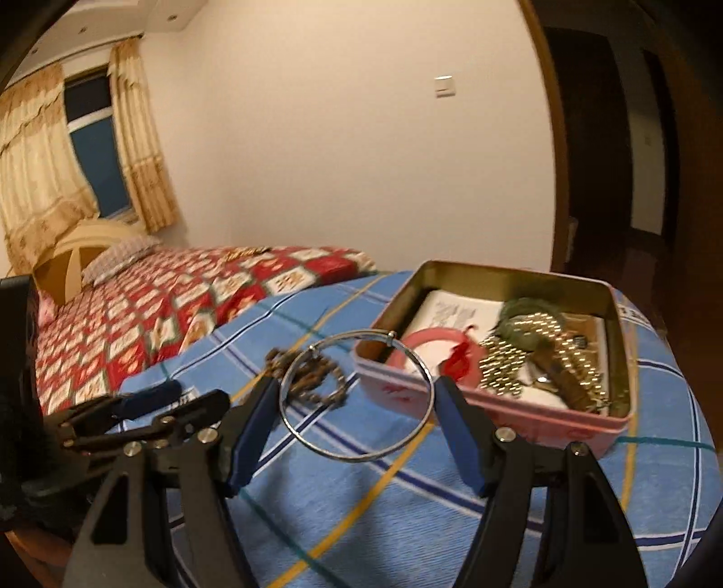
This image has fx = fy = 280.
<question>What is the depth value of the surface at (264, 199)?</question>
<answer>1738 mm</answer>
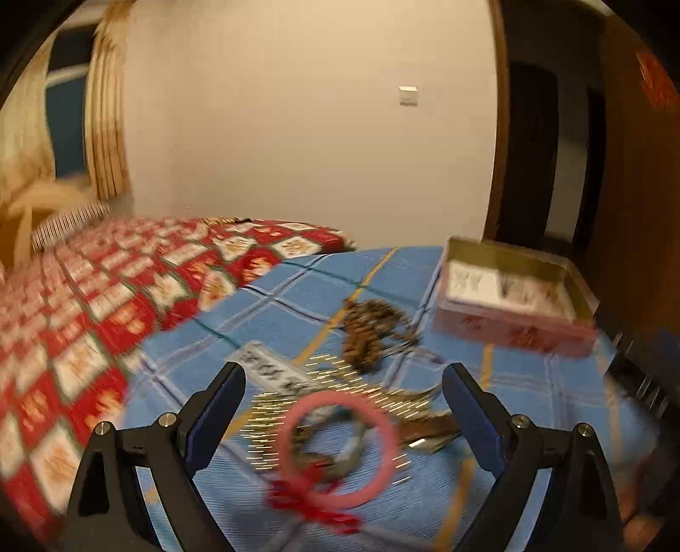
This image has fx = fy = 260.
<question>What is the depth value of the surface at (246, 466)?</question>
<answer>128 mm</answer>
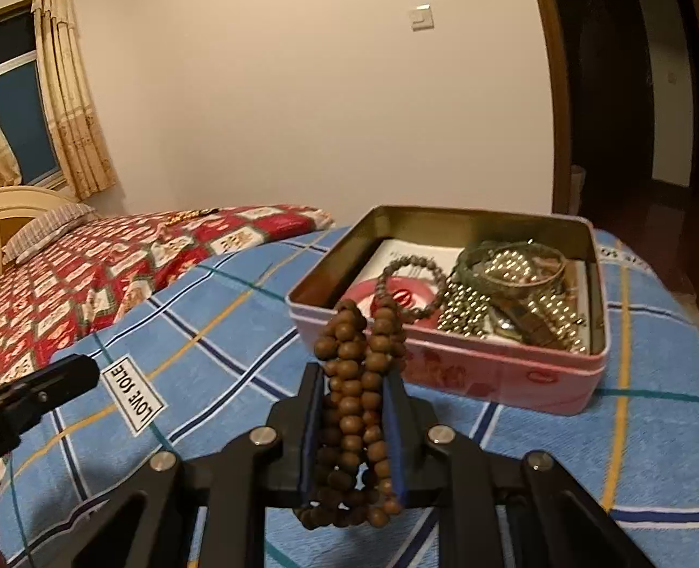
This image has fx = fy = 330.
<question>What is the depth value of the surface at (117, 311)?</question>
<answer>356 mm</answer>
